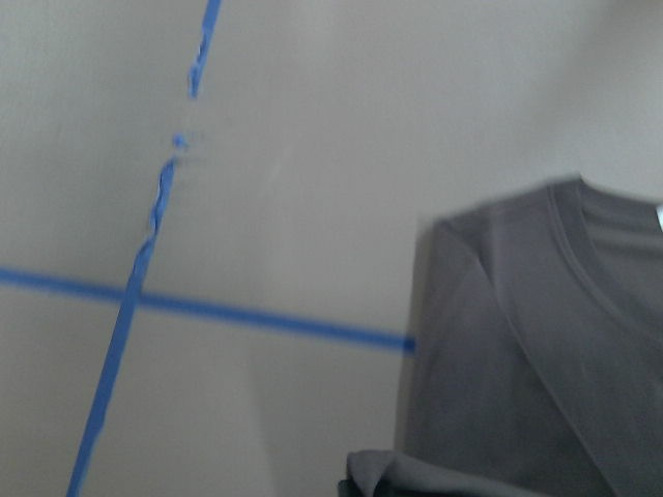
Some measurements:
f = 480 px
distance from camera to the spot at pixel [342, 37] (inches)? 14.2
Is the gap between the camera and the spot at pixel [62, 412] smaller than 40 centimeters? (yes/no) Yes
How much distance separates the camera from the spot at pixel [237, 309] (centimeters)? 29.3
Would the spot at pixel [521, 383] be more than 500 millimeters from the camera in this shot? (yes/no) No
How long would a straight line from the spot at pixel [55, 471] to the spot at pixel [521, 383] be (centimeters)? 26.9
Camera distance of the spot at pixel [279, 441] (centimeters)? 27.1
